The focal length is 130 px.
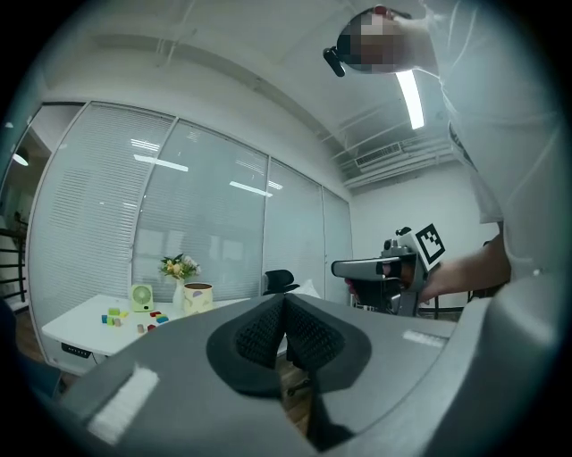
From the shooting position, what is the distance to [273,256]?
135.0cm

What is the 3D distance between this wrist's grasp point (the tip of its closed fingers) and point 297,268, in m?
1.50

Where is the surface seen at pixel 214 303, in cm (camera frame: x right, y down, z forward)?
(-53.3, 56.8, 86.3)

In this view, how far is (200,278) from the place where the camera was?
0.89 m

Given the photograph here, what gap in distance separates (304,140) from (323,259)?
1968 mm

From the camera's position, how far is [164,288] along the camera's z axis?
71.1 centimetres

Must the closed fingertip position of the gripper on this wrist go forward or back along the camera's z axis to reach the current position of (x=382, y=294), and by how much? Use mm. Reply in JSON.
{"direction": "forward", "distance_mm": 46}

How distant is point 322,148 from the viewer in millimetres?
2417

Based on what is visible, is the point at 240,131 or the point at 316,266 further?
the point at 316,266

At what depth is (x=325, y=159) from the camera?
2.42m

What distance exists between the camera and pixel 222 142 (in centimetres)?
113.9

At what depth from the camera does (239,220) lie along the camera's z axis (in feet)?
3.85

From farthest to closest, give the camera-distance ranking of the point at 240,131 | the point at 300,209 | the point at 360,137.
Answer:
the point at 360,137, the point at 300,209, the point at 240,131

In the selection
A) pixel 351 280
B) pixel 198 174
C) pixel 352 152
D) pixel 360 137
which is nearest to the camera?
pixel 351 280

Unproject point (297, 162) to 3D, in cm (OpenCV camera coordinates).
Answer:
(16.9, -93.9, 181.5)

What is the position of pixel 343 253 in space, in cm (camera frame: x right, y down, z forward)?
(107.6, 47.7, 235.4)

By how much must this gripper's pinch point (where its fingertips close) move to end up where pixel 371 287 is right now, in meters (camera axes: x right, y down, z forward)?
(0.120, 0.036, 0.062)

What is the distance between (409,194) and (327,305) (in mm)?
3230

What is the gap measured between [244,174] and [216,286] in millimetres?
1065

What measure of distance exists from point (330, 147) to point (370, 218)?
1748mm

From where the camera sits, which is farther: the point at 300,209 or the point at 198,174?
the point at 300,209

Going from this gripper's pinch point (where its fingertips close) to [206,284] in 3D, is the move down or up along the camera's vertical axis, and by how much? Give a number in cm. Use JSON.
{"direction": "down", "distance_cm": 30.3}

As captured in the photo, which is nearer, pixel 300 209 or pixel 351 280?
pixel 351 280

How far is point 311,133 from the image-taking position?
226.2 centimetres

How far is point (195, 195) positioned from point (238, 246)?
561 millimetres

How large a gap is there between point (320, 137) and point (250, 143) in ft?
5.83

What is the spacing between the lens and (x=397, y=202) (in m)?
2.23
